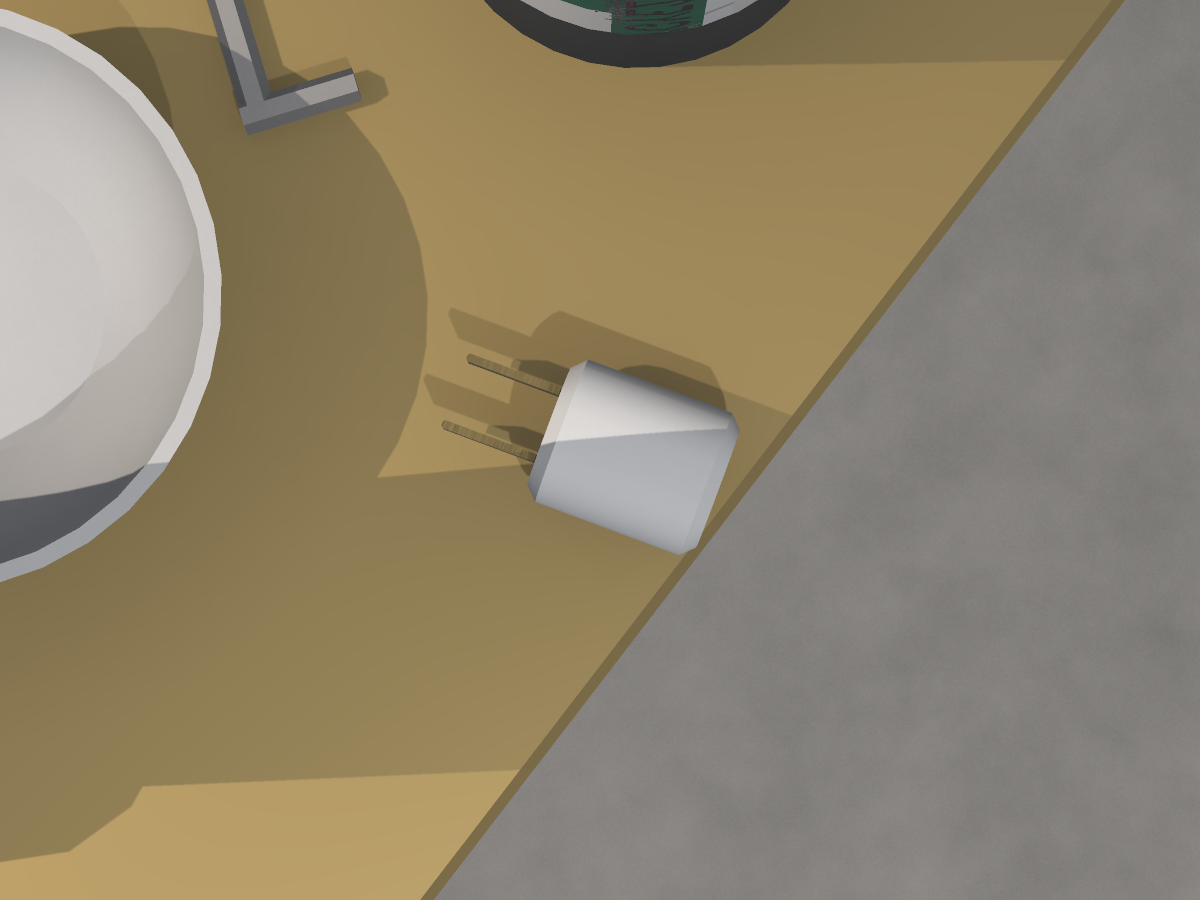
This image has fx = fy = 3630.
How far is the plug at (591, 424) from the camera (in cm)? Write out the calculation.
Actual span ~ 2.7 cm
Opposite edges: (560, 510), (612, 369)
Span in pixels = sqrt((612 - 560)**2 + (510 - 369)**2) = 150 px
Depth = focal length * actual span / span in pixels = 3630 * 2.7 / 150 = 65.3 cm
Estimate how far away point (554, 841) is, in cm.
144.1
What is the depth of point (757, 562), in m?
1.445
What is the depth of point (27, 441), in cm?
65.6
